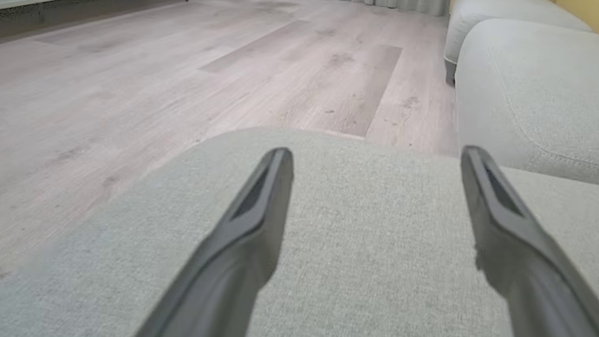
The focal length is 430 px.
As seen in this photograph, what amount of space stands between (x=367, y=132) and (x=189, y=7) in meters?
1.840

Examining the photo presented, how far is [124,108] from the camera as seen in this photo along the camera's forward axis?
1348 millimetres

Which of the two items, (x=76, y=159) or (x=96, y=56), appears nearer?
(x=76, y=159)

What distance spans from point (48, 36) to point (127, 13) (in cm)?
55.2

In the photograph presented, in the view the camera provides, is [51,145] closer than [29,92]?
Yes

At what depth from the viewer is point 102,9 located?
2433 millimetres

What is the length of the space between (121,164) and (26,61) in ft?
2.866

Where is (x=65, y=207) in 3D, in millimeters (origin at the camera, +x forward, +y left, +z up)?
(926, 454, -74)

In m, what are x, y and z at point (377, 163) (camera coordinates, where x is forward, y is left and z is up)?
(0.404, -0.075, 0.005)

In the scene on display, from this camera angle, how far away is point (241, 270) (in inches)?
3.09

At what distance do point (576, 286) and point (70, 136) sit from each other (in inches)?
50.50

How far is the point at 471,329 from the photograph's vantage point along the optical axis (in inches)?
8.94

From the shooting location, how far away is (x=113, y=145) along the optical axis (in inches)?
45.36

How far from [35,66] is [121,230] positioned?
61.40 inches

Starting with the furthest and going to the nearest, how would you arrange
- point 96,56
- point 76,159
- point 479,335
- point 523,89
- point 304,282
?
point 96,56 → point 76,159 → point 523,89 → point 304,282 → point 479,335

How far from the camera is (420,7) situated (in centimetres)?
333.8

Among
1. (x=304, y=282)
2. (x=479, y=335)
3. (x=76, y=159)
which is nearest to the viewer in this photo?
(x=479, y=335)

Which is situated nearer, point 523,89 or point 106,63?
point 523,89

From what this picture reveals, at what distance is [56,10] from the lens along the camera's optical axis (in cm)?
233.5

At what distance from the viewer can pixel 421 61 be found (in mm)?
2051

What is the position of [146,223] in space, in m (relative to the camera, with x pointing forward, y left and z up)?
(0.329, 0.107, -0.038)

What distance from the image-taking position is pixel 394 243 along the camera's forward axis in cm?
29.1

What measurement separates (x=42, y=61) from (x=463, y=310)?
178.8 centimetres
